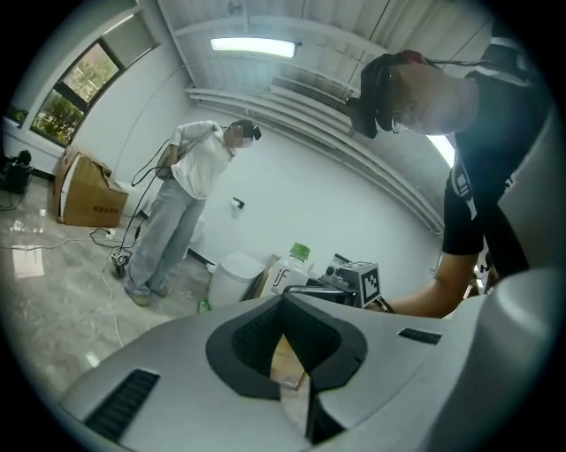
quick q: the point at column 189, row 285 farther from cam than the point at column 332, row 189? no
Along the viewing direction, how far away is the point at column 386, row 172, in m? 2.07
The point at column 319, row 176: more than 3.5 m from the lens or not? no
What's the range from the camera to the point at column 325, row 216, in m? 2.15
